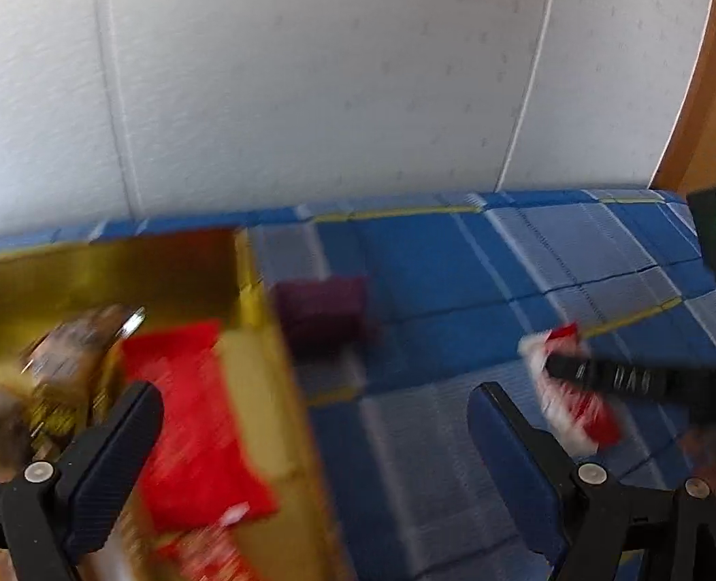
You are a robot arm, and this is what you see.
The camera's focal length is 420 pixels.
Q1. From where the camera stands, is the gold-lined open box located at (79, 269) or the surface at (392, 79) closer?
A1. Looks like the gold-lined open box located at (79, 269).

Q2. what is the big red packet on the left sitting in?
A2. an open gold-coloured box

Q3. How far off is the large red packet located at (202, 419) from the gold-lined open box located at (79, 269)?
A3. ~12.9 cm

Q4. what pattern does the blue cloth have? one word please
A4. plaid

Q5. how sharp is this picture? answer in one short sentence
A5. it's fairly blurry, especially around the wrapped items.

